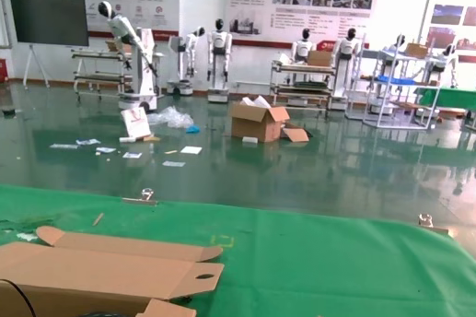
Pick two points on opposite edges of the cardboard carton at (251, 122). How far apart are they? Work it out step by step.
Real size: about 56.1 cm
Edge pixels: (232, 121), (281, 125)
Apparent size = sqrt((281 - 232)^2 + (125 - 121)^2) = 49 px
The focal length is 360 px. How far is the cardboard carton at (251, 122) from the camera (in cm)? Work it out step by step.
Distance = focal length * real size / apparent size = 360 * 56.1 / 49 = 412.2 cm
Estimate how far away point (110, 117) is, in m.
4.66
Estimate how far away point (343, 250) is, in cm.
61.3
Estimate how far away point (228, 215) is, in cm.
72.2
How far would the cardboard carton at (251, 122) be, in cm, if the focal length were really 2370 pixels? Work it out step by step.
Distance = focal length * real size / apparent size = 2370 * 56.1 / 49 = 2713.4 cm
